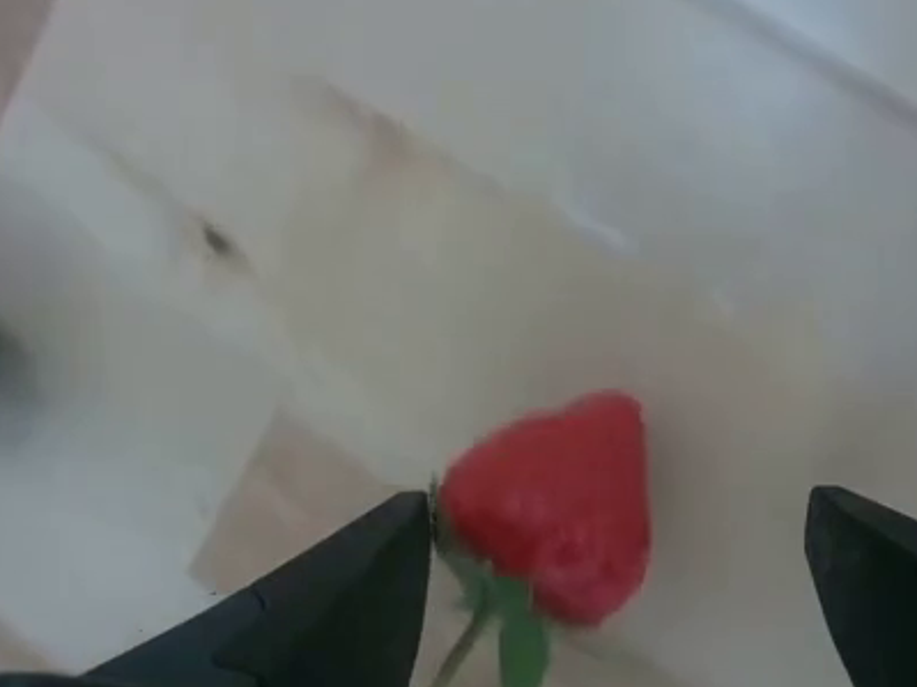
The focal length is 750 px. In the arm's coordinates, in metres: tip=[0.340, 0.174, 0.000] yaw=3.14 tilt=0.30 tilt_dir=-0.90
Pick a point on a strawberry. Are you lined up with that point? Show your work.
Strawberry: pixel (543, 488)
Going straight down, the gripper lands at: (621, 514)
Offset right in the image ≈ -0.010 m
Offset up in the image ≈ 0.007 m
Image right, in the arm's axes = (cos(yaw), sin(yaw)) = (cos(3.14), sin(3.14)) = (-1.000, 0.002)
Image up, in the arm's axes = (-sin(yaw), cos(yaw)) = (-0.002, -1.000)
Move = offset right × image right + offset up × image up = -0.010 × (-1.000, 0.002) + 0.007 × (-0.002, -1.000) = (0.010, -0.007) m
New position = tip + move = (0.340, 0.174) + (0.010, -0.007) = (0.350, 0.167) m
Length of the move = √(0.010² + (-0.007)²) = 0.012 m
Lined up (within 0.02 m)? 0.012 < 0.02, so yes
